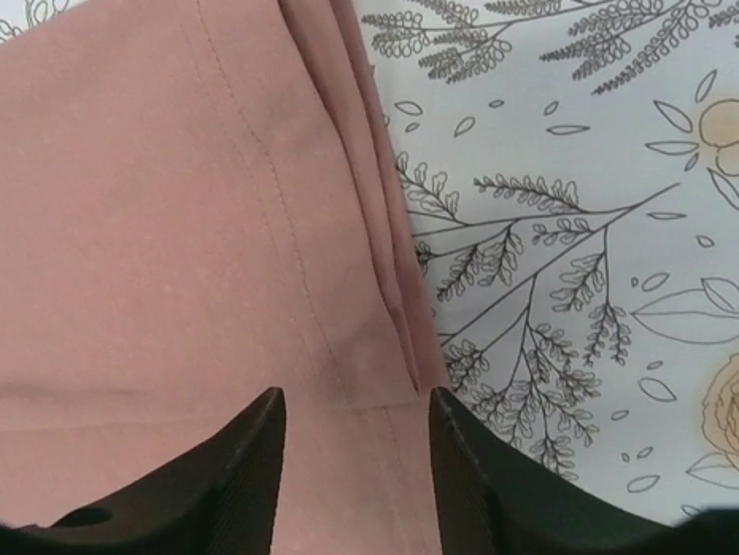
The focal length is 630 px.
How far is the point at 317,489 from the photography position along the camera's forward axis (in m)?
0.190

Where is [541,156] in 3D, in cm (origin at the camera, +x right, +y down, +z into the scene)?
(4.1, -2.8, 15.1)

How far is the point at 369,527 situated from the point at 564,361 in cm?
8.0

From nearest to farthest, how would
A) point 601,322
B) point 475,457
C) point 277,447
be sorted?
point 475,457
point 277,447
point 601,322

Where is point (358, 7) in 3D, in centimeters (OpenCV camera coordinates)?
(-0.3, -6.4, 15.3)

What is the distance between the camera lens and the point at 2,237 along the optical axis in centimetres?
19.5

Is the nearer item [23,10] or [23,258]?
[23,10]

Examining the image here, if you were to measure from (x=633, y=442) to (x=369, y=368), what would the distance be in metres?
0.073

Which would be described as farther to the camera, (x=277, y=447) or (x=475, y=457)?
(x=277, y=447)

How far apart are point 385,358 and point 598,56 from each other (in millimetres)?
91

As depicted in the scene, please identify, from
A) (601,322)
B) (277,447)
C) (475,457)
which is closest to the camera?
(475,457)

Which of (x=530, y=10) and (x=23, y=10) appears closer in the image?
(x=530, y=10)

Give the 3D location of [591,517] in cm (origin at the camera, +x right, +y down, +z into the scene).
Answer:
(2.7, 2.9, 7.3)

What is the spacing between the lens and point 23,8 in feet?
0.571

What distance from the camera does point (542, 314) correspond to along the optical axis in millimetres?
160

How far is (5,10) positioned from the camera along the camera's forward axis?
0.175 meters

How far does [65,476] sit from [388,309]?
0.137 m

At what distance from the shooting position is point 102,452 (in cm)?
20.8

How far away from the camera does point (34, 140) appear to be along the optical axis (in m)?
0.184

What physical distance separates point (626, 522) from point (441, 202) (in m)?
0.100

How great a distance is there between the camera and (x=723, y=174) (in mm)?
142

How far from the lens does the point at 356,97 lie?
156 mm

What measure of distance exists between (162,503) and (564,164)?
116 mm
